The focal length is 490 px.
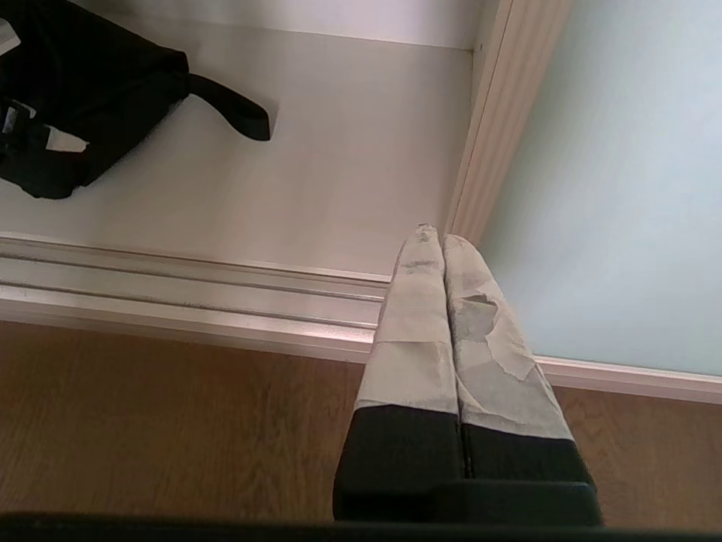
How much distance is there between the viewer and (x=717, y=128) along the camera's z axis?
0.771ft

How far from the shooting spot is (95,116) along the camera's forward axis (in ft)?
2.35

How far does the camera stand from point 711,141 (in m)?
0.24

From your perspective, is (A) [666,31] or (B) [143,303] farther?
(B) [143,303]

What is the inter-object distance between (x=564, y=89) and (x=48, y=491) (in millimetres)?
746

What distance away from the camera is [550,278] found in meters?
0.41

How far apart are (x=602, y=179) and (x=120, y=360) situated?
68.1cm

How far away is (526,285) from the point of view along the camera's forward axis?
42.9 cm

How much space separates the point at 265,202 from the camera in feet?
2.41

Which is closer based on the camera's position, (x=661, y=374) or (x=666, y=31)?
(x=666, y=31)

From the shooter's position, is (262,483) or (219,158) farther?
(219,158)

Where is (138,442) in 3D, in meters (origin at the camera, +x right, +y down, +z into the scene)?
(-0.299, 0.231, 0.666)

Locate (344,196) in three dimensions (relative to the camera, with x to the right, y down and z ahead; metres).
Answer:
(-0.025, -0.113, 0.737)

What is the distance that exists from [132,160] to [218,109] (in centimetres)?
15.5

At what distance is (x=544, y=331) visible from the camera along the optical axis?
1.723 ft

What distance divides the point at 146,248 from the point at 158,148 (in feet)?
0.57

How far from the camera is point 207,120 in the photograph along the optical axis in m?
0.80
